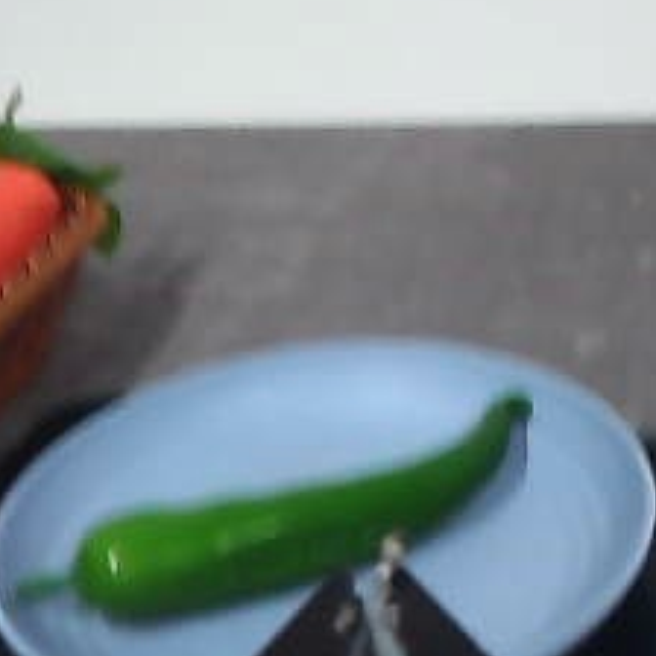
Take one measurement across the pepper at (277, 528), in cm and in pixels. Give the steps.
Real size ≈ 13.7 cm
Opposite edges: (75, 594), (505, 456)
Size in the image = √((505 - 75)² + (594 - 456)²) = 452 px
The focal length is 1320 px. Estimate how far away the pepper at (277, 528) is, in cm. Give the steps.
Distance = focal length · real size / size in the image = 1320 · 13.7 / 452 = 40.0 cm
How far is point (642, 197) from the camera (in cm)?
64.0
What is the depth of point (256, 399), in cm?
46.1
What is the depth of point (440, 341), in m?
0.53
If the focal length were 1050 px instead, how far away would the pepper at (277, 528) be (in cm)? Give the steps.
Distance = focal length · real size / size in the image = 1050 · 13.7 / 452 = 31.8 cm
